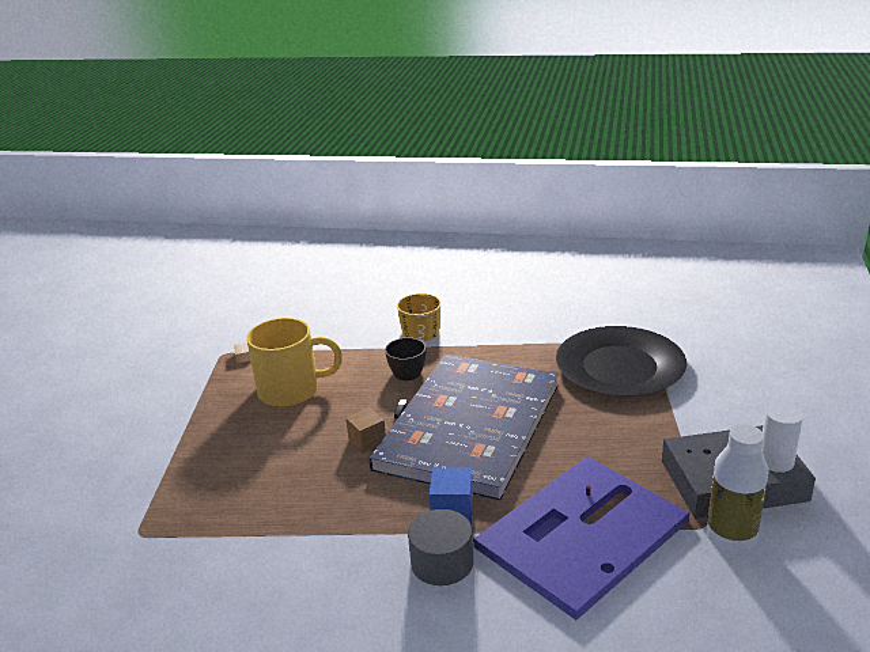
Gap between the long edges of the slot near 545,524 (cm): 2.1
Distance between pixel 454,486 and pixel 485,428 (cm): 13.3
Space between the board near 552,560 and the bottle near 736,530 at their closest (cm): 1.9
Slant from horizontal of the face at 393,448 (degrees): 0
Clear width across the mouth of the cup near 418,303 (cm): 5.8
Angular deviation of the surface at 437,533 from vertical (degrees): 90
